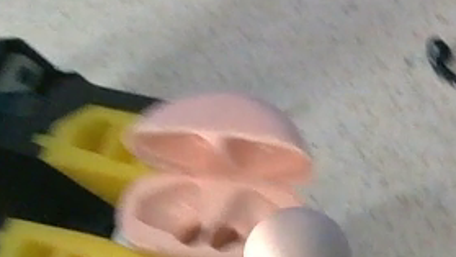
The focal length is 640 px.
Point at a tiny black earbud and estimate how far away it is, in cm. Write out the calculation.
Location: (443, 63)
Opposite edges: (430, 37), (455, 87)
Size in pixels = √((455 − 430)² + (87 − 37)²) = 56 px
Actual size ≈ 3.2 cm
Distance from the camera = focal length × actual size / size in pixels = 640 × 3.2 / 56 = 36.6 cm
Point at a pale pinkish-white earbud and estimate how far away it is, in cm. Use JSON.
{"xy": [296, 247], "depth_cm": 8.9}
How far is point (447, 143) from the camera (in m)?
0.342
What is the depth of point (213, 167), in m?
0.160
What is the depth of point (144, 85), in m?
0.464
